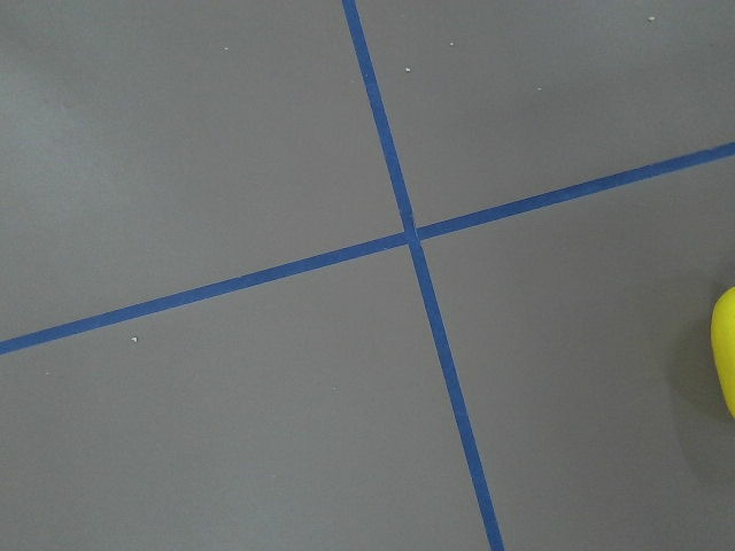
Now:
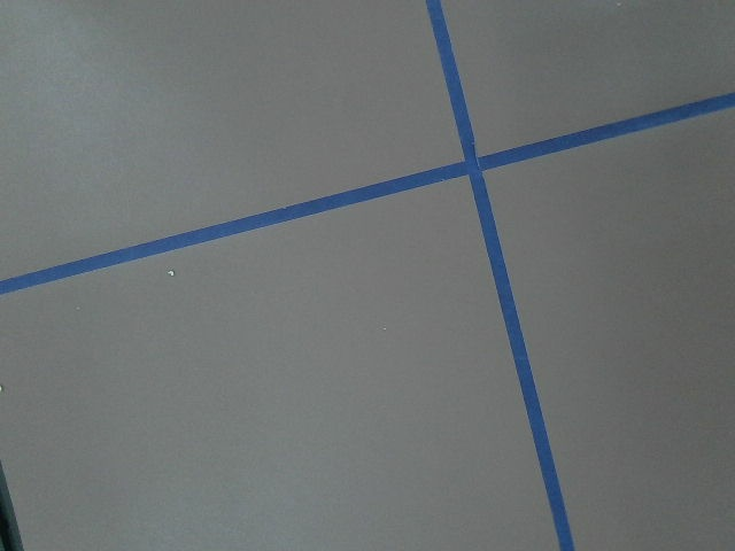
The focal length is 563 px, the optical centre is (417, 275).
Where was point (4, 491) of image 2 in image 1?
out of view
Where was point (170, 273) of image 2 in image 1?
[133, 340]
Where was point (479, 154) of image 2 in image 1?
[417, 225]
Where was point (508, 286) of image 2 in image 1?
[445, 346]
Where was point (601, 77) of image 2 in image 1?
[526, 154]
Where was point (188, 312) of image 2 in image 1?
[150, 376]
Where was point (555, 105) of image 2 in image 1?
[485, 179]
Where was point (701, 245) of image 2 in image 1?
[621, 305]
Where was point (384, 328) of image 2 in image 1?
[331, 388]
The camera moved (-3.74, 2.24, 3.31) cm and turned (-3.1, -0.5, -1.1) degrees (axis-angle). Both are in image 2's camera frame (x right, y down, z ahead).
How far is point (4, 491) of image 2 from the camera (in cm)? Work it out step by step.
Same point in image 1: out of view, so can't triangulate
Depth by eye ≈ 39.4 cm
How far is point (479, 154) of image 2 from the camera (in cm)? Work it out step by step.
Same point in image 1: (417, 225)
Lens distortion: small
With the camera's turn undone = (417, 225) rotated by (3.1, 0.5, 1.1) degrees = (423, 194)
Parallax in x = 423 - 479 = -56 px
Pixels from centre = 423 - 417 = 6 px
Depth = (focal length · move right - pixels from centre · move ahead) / parallax = (563 · (-3.74) - 6 · 3.31) / (-56) = (-2105.62 - 19.86) / (-56) = -2125.48 / (-56) = 38.0 cm
